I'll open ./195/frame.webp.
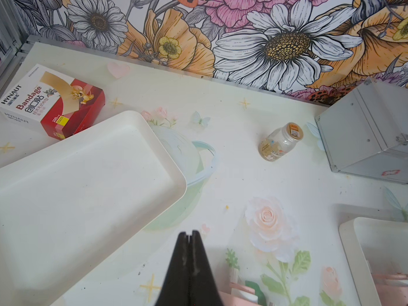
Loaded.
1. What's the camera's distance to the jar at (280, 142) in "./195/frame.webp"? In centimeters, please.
41.2 centimeters
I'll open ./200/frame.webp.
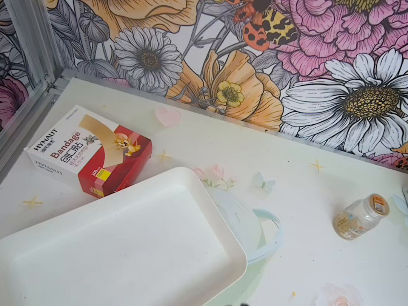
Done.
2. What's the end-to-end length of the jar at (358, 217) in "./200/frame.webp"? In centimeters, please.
10.2 centimeters
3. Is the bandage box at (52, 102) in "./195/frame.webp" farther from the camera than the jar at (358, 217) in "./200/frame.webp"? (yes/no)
no
